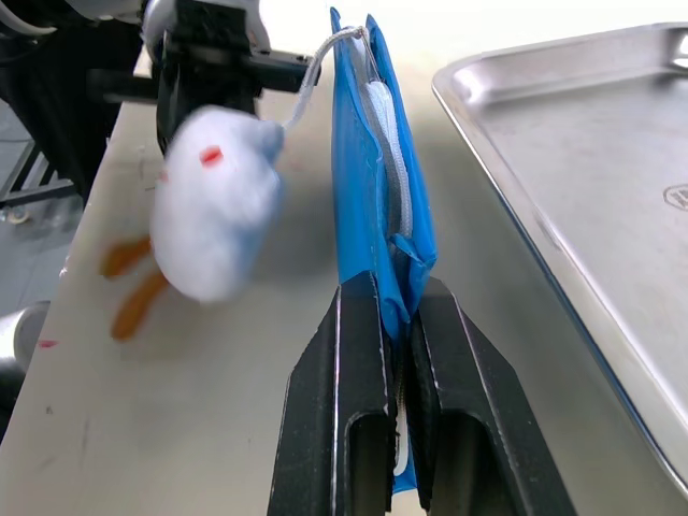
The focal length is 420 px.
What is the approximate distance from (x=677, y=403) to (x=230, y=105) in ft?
0.669

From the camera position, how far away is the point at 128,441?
0.146 meters

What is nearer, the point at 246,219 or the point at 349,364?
the point at 349,364

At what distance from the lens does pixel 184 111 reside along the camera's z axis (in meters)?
0.175

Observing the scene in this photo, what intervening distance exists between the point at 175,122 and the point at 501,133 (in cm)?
17.9

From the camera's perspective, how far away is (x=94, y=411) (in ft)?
0.510

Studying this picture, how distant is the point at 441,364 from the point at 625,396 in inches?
3.69

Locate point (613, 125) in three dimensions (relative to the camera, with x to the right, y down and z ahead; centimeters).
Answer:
(16.0, -7.7, 24.5)

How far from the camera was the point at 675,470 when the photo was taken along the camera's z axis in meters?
0.109

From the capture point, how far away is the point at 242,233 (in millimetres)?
138

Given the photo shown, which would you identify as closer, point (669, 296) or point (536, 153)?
point (669, 296)

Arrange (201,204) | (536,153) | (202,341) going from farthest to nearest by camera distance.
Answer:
1. (536,153)
2. (202,341)
3. (201,204)

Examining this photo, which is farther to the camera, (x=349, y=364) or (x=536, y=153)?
(x=536, y=153)

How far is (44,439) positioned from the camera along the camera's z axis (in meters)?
0.150

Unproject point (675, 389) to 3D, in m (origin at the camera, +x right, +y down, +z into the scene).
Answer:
(0.103, 0.042, 0.128)

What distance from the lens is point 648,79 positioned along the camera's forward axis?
278 millimetres

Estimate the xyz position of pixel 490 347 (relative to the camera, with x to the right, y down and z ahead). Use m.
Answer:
(0.024, 0.015, 0.068)

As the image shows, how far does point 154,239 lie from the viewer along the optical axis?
0.147 meters

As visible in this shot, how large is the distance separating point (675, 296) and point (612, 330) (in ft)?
0.137

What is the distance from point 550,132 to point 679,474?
19.0 centimetres

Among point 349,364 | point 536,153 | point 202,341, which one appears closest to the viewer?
point 349,364

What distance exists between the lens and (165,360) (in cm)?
16.8
